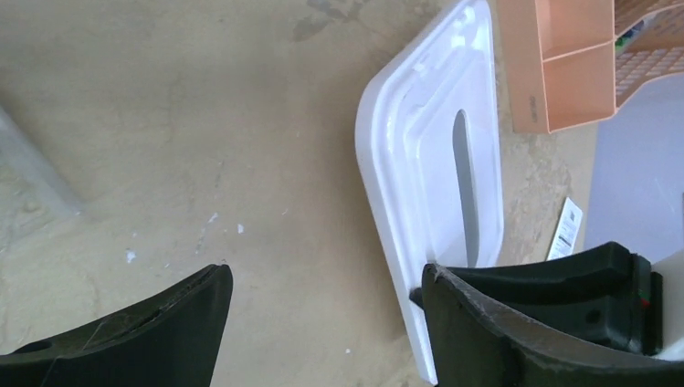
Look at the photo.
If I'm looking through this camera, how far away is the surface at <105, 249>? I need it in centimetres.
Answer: Close to 22.7 centimeters.
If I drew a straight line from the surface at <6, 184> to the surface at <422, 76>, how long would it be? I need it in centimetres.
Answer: The distance is about 23.5 centimeters.
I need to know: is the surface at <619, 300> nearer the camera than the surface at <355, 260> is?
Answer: yes
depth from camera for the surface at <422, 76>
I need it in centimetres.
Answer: It's roughly 24.9 centimeters from the lens.
